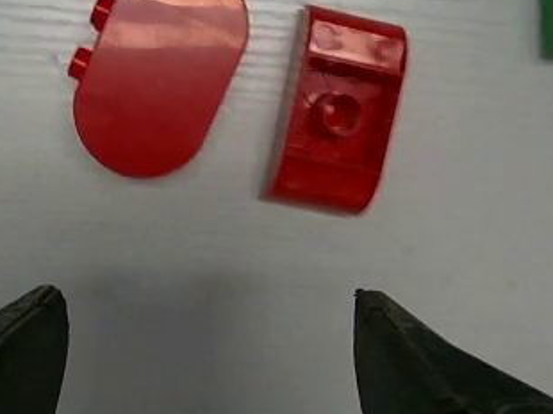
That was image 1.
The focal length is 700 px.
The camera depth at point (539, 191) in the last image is 251 millimeters.
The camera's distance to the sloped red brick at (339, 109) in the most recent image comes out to 215 millimeters.
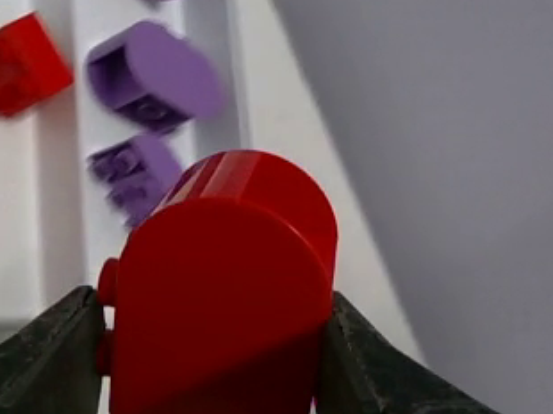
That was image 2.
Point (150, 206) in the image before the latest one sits 229 millimeters from the camera.
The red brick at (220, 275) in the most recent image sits 121 millimeters from the camera.
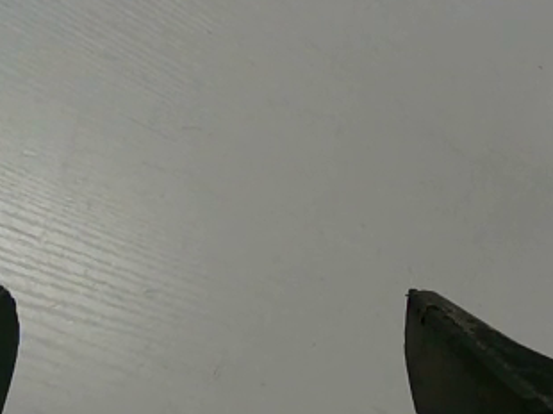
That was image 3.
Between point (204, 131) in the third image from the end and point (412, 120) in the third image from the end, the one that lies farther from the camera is point (412, 120) in the third image from the end.
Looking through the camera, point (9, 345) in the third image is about 144 millimeters away.
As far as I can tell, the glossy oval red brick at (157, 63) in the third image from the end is 192 millimeters from the camera.
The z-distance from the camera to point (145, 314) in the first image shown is 234 millimeters.
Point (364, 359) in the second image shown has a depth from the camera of 101 millimeters.
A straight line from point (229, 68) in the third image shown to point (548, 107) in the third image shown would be 270 millimeters long.
